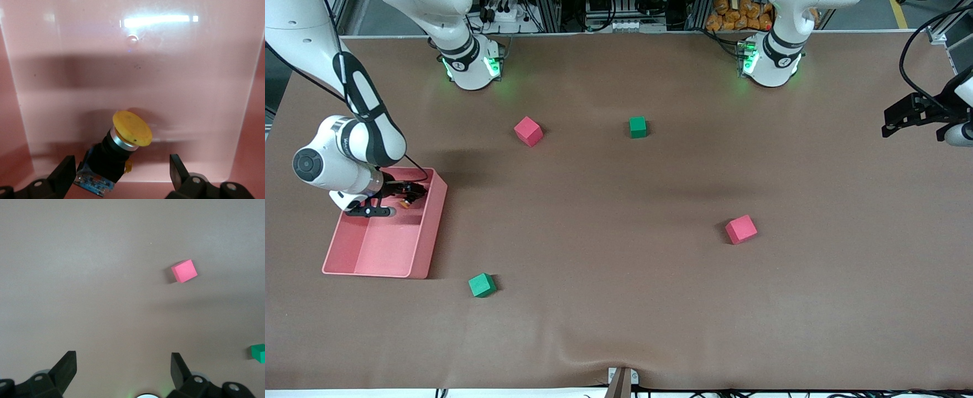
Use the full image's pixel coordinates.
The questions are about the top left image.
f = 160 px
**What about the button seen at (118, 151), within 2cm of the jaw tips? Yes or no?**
No.

